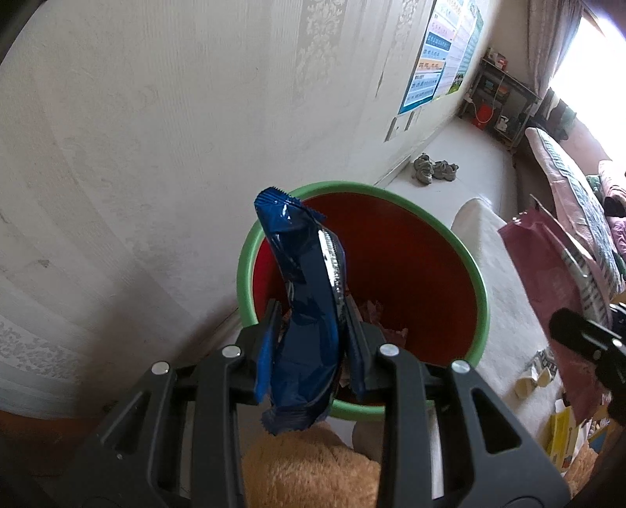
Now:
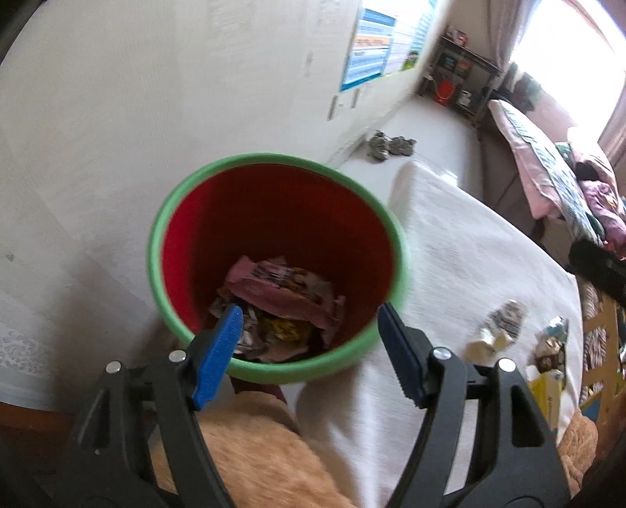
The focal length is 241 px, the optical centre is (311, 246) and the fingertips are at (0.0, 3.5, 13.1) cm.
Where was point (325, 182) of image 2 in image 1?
[403, 214]
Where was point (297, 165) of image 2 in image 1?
[379, 196]
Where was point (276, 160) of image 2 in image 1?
[360, 190]
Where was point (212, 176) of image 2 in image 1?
[302, 200]
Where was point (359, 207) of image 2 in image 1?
[437, 243]
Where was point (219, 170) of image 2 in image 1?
[310, 195]
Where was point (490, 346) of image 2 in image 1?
[535, 383]
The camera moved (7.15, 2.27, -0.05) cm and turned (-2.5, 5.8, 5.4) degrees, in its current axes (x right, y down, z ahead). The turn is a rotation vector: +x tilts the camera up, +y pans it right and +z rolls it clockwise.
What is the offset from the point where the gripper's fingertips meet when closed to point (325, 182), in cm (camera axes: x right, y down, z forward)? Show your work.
Match in image 1: (403, 214)
Lens distortion: too large to triangulate
Depth by eye ≈ 28.6 cm
Right of the camera = (x - centre x) * depth / focal length = (325 - 311) * 28.6 / 241 = 1.7 cm
Down from the camera = (y - centre y) * depth / focal length = (182 - 246) * 28.6 / 241 = -7.6 cm
Offset = (right, down, depth) - fingertips = (1.7, -7.6, 28.6) - (0.0, 3.5, 13.1) = (1.7, -11.1, 15.5) cm
Would the fingertips close on that exact spot? no
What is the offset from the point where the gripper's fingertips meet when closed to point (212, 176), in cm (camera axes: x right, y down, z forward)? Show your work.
Match in image 1: (302, 200)
Lens distortion: too large to triangulate
Depth by eye ≈ 24.6 cm
Right of the camera ≈ -11.1 cm
Down from the camera ≈ -7.9 cm
Offset = (right, down, depth) - fingertips = (-11.1, -7.9, 24.6) - (0.0, 3.5, 13.1) = (-11.1, -11.4, 11.5) cm
Would the fingertips close on that exact spot? no
